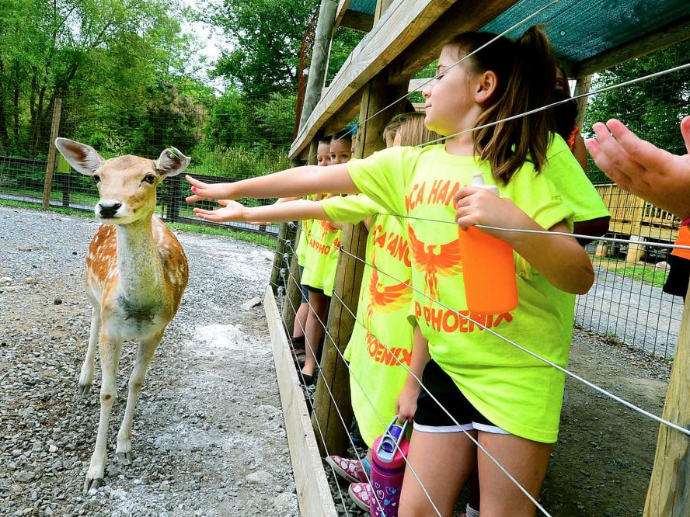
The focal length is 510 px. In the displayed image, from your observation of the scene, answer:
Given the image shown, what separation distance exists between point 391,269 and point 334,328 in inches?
21.8

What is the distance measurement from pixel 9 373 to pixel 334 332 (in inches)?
88.9

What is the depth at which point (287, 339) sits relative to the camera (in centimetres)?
381

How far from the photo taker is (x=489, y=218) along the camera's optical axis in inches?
37.8

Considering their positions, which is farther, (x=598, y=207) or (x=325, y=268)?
(x=325, y=268)

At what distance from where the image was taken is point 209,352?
13.5ft

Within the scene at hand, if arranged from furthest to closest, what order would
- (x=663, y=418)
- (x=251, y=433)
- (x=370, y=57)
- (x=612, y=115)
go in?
1. (x=612, y=115)
2. (x=251, y=433)
3. (x=370, y=57)
4. (x=663, y=418)

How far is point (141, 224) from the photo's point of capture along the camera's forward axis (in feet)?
8.23

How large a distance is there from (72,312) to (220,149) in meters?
9.50

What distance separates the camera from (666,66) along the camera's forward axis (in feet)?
15.3

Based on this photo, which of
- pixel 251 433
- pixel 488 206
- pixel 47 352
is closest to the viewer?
pixel 488 206

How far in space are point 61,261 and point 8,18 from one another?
15.7m

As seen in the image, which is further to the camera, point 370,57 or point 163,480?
point 163,480

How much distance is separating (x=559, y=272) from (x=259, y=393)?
106 inches

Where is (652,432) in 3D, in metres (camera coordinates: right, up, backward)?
(2.13, -1.21, -3.49)

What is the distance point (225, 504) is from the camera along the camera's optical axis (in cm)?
224

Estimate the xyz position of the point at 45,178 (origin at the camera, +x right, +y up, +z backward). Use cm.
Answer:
(-714, 190, -1207)

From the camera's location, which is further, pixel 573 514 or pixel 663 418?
pixel 573 514

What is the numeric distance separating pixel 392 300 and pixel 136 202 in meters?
1.31

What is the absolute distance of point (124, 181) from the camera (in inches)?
94.6

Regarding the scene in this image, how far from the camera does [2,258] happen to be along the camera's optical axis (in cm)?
625

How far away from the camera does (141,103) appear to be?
15511 millimetres

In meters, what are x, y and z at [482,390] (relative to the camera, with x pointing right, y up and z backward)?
(0.32, -0.31, -1.17)
